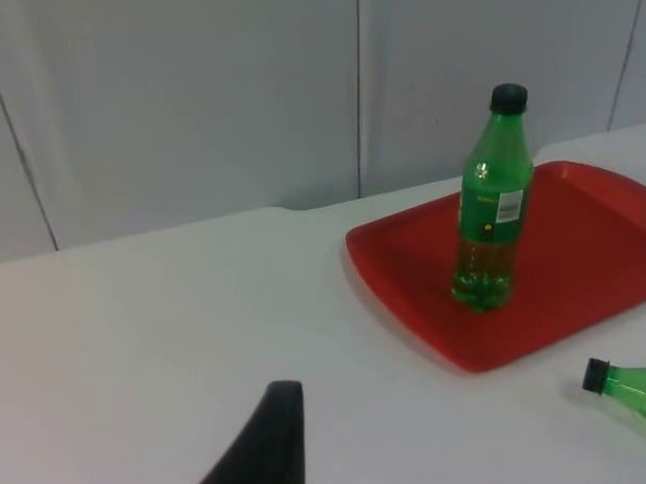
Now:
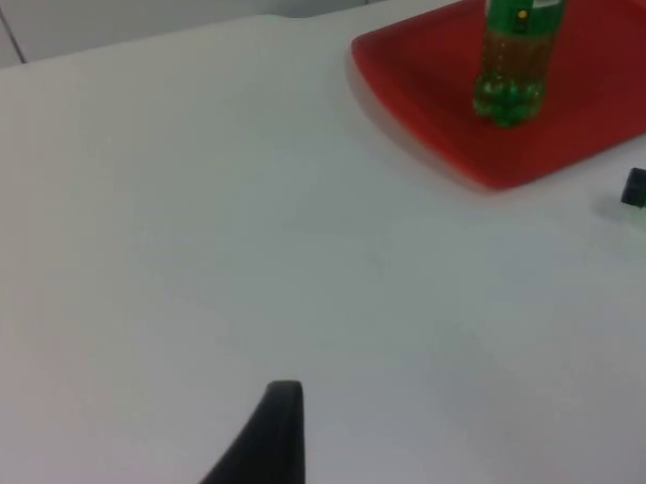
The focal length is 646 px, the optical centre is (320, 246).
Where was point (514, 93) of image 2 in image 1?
[486, 284]
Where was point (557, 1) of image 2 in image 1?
[517, 217]
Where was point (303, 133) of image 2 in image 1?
[303, 316]
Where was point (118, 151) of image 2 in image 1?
[138, 332]
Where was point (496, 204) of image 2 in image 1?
[474, 387]
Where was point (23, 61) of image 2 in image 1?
[56, 249]
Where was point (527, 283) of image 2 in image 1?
[503, 465]
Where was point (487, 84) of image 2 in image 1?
[463, 276]
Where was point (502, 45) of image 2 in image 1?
[472, 249]
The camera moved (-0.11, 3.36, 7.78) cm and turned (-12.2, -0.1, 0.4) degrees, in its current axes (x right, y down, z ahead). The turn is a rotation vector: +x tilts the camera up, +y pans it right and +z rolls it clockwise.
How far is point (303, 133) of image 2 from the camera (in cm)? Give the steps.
Same point in image 1: (303, 316)
Lens distortion: small
With the camera's turn undone = (303, 316) rotated by (12.2, 0.1, -0.4) degrees = (304, 178)
Parallax in y = 178 − 133 = 45 px
Pixels from centre = 178 − 246 = -68 px
Depth = (focal length × move down − pixels from centre × move ahead) / parallax = (646 × 3.36 − (-68) × 7.78) / 45 = (2170.56 − (-529.04)) / 45 = 2699.6 / 45 = 60.0 cm
